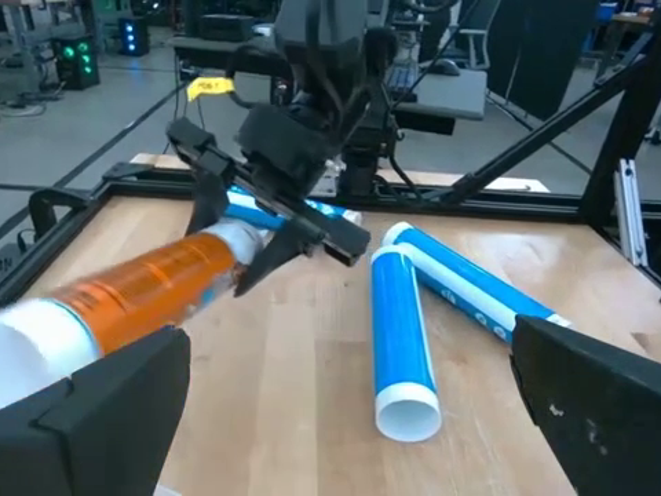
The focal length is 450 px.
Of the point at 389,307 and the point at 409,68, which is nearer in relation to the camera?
the point at 389,307

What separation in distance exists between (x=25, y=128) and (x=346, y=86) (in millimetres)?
3970

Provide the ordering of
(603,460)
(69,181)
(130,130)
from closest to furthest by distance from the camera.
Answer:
(603,460)
(69,181)
(130,130)

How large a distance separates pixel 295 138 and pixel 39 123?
4.108 meters

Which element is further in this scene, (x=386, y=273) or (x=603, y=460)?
(x=386, y=273)

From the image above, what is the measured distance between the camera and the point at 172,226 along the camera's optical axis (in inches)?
23.15

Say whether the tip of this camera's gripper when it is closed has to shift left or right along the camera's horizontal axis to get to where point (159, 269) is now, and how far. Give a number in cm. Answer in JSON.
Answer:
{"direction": "left", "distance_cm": 10.4}

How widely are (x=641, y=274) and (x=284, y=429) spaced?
1.683ft

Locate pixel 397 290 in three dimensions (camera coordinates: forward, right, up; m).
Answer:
(0.430, 0.063, -0.040)

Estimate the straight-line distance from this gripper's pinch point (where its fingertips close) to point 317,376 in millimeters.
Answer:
295

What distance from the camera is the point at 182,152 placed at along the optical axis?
1.197ft

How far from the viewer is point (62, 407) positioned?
62mm

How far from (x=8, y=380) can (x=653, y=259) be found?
33.48 inches

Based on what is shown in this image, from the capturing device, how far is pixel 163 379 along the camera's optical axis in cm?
8.6

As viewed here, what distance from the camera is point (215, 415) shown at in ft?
1.126

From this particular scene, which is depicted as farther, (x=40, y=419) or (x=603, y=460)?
(x=603, y=460)

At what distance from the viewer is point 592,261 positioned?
61.2 cm

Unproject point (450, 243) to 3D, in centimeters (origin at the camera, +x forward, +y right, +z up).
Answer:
(61.8, 16.3, 0.7)

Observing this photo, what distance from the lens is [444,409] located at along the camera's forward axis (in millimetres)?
373

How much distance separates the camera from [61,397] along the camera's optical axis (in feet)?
0.213

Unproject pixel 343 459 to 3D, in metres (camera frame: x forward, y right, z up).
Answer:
(0.324, 0.009, -0.155)

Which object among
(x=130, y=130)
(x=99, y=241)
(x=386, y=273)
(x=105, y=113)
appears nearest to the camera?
(x=386, y=273)

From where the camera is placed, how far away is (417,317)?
0.403m

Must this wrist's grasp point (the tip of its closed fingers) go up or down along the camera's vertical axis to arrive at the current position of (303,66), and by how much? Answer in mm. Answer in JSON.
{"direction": "up", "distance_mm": 148}

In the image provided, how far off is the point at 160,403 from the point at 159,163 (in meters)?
0.728

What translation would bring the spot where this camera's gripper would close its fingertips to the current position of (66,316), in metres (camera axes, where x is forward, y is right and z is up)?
(0.075, -0.118, -0.009)

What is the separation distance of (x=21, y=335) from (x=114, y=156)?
327.7cm
